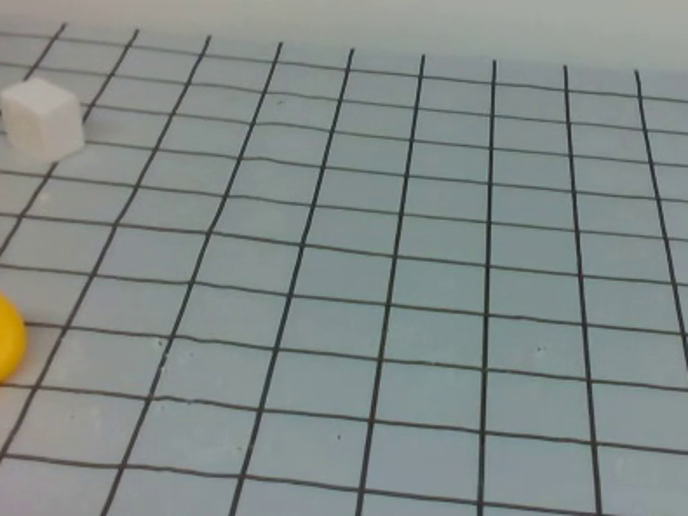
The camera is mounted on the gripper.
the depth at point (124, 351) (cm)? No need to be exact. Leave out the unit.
49
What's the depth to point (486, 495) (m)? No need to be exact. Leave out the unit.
0.43
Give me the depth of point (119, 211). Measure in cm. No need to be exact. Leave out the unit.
58
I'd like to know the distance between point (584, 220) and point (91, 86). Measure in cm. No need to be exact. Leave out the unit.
32
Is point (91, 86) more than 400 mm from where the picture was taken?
yes
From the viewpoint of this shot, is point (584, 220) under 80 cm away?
yes
